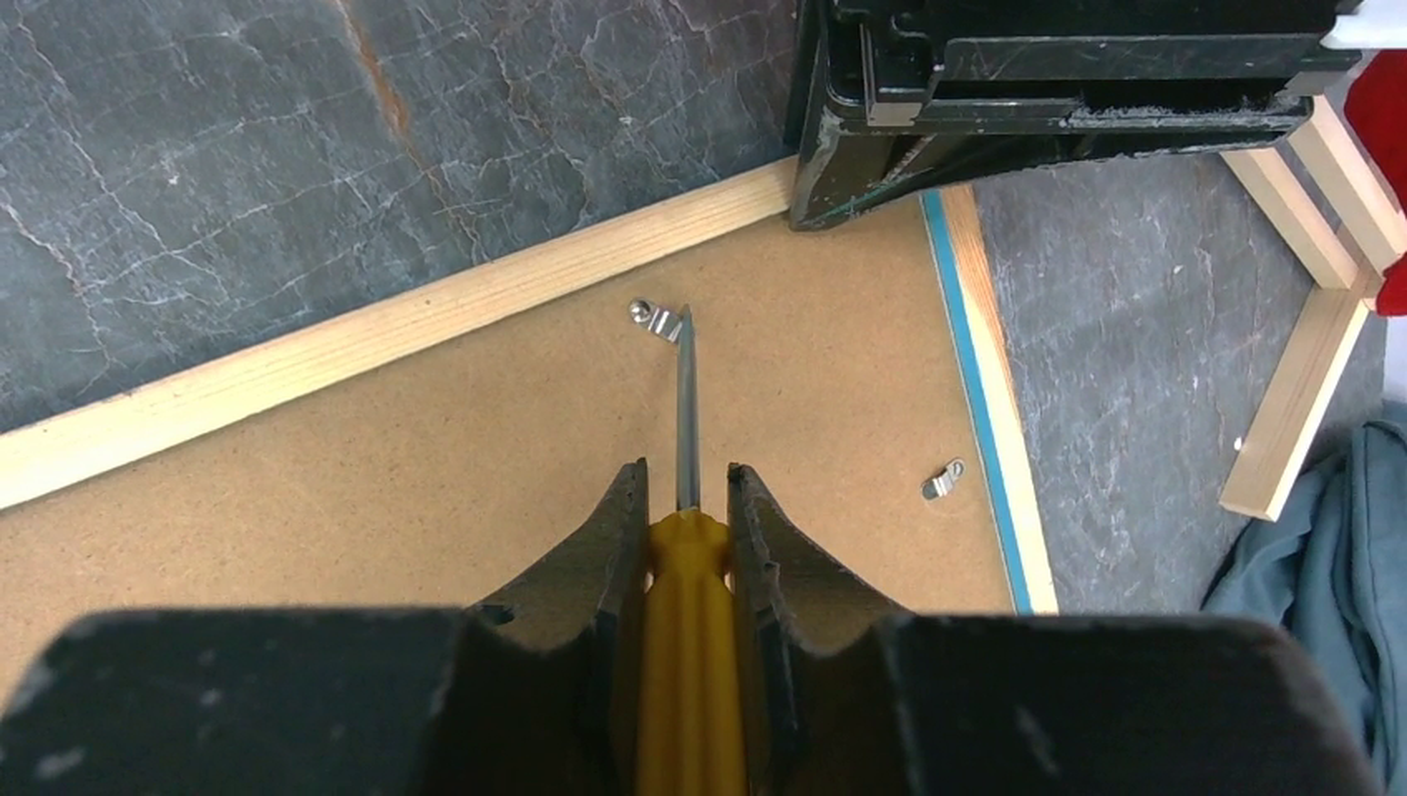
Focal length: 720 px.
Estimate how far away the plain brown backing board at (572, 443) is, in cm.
21.4
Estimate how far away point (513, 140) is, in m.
0.201
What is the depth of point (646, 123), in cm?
21.6
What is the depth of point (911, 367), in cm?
26.0
